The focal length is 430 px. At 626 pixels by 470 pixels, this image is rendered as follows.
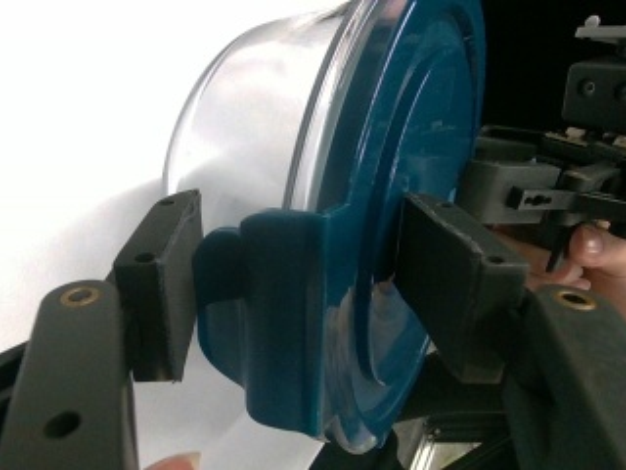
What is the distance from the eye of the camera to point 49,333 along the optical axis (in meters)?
0.060

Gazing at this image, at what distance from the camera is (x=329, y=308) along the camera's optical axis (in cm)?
9.4

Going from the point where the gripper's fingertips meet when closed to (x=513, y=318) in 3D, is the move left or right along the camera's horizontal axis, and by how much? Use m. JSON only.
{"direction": "right", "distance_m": 0.040}

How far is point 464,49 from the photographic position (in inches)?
6.03

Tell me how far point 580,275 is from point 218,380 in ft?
0.666

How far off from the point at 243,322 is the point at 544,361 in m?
0.062

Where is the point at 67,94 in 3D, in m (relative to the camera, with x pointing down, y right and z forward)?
(-0.054, -0.095, 0.156)

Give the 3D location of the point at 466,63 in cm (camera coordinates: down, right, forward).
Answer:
(-6.2, 5.5, 16.0)

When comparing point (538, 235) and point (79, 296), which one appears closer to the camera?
point (79, 296)

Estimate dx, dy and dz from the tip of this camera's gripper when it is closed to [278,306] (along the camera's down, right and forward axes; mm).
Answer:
(20, -2, -15)

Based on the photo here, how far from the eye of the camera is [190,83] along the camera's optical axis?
0.697 feet

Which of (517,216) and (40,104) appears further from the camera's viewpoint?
(517,216)

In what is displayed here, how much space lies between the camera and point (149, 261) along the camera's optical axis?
0.078 m

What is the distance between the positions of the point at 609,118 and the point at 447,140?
0.123 metres

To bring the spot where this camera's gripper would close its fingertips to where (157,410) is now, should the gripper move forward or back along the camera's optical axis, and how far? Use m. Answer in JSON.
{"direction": "forward", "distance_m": 0.037}

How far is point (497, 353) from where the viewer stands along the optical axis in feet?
0.272

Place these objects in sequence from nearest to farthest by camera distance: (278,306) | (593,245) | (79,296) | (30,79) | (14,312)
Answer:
1. (79,296)
2. (278,306)
3. (14,312)
4. (30,79)
5. (593,245)

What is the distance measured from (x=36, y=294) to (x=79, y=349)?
0.283 ft

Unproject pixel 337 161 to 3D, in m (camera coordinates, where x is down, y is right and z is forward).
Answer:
(-0.016, 0.005, 0.095)

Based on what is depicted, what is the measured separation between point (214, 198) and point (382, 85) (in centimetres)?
6.2

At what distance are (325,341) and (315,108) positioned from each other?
5.3 cm

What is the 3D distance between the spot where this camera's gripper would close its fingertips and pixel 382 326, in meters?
0.049

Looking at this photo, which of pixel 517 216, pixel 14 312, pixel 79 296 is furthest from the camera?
pixel 517 216

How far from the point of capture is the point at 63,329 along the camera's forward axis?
0.062 meters

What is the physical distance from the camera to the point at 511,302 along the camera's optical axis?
0.262 ft

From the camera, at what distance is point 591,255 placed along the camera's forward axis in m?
0.220

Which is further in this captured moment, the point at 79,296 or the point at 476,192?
the point at 476,192
